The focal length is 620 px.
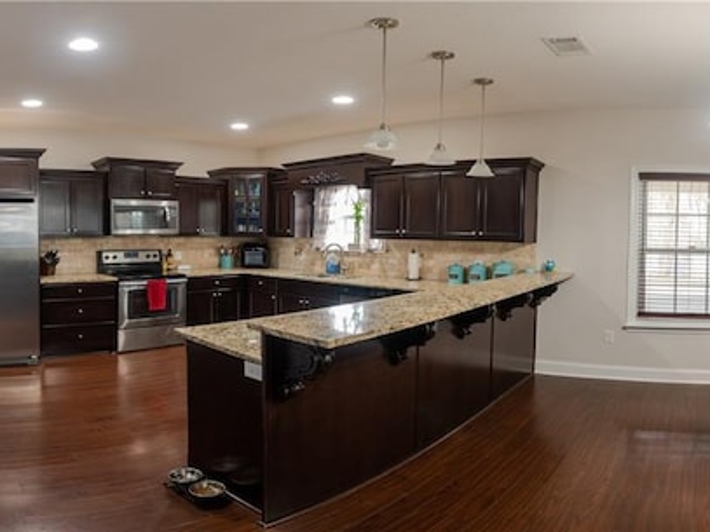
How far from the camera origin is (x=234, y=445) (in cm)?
300

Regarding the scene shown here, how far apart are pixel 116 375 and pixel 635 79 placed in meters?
4.90

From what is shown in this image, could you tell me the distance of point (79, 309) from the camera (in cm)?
624

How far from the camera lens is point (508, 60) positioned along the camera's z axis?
4.11 meters

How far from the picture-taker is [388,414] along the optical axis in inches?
134

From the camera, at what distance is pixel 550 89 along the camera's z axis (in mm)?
4937

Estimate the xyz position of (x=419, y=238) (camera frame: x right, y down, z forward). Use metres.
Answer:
(0.64, -0.28, 6.19)

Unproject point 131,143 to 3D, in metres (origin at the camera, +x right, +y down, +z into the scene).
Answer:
(-2.65, -1.45, 7.17)

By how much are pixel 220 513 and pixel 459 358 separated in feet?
6.32

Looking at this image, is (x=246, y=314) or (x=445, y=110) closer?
(x=445, y=110)

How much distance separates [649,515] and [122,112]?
17.3 feet

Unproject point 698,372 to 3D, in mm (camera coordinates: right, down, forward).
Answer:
(3033, 942, 5632)

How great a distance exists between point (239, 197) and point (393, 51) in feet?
13.7

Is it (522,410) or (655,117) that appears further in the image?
(655,117)

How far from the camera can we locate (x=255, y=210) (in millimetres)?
7684

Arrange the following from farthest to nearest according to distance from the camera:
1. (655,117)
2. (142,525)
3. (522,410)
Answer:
(655,117) > (522,410) > (142,525)

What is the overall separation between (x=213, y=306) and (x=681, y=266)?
4900mm

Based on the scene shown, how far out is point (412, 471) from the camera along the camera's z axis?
3.47 metres

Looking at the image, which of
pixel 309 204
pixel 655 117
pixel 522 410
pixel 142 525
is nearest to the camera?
pixel 142 525

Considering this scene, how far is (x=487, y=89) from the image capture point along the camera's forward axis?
4.95 metres

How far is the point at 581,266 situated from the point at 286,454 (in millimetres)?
3940

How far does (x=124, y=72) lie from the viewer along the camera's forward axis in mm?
4363

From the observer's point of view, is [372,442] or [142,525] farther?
[372,442]
